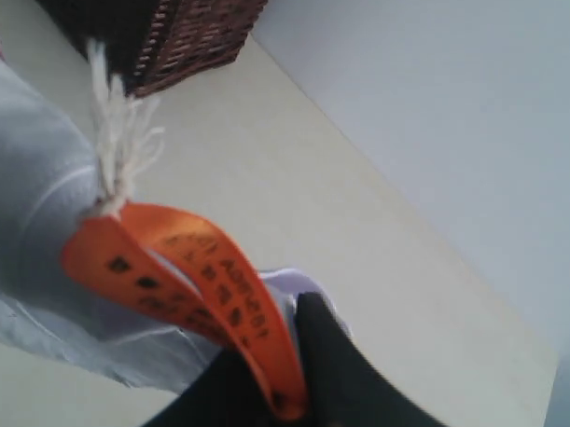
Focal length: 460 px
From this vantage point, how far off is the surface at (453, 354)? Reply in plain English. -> Looks like 0.678 m.
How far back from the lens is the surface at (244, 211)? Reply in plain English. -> Approximately 0.606 m.
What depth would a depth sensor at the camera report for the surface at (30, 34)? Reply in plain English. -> Its depth is about 0.560 m.
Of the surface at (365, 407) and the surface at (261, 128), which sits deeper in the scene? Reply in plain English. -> The surface at (261, 128).
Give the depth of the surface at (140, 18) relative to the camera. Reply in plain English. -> I'd say 0.489 m.
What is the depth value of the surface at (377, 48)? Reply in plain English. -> Maybe 0.659 m.
